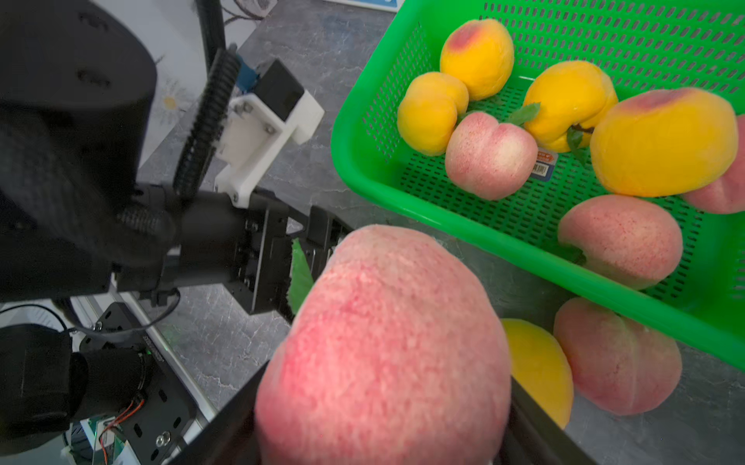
Determine the physical width of the yellow peach seen at (477, 59).
To grasp the yellow peach seen at (477, 59), the gripper must open about 2.9 inches.
Grasp planning: width of the pink-red toy peach seen at (492, 150)?
The breadth of the pink-red toy peach seen at (492, 150) is about 3.0 inches.
